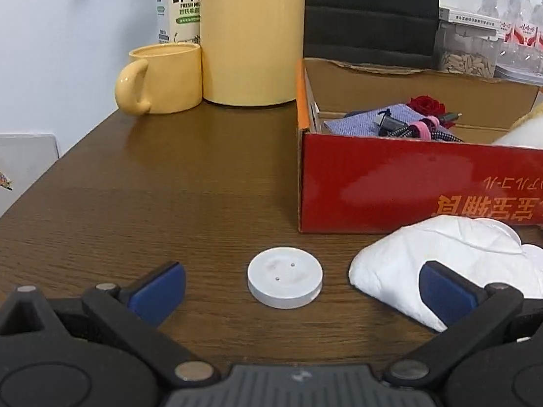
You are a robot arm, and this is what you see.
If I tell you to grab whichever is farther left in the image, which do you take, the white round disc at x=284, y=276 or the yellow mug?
the yellow mug
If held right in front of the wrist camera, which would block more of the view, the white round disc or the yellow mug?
the yellow mug
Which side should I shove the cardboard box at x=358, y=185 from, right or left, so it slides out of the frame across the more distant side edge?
right
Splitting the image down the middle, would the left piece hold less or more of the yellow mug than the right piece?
more
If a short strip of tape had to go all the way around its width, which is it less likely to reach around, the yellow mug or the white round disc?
the yellow mug
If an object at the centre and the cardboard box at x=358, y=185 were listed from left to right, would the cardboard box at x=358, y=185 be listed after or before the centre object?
after
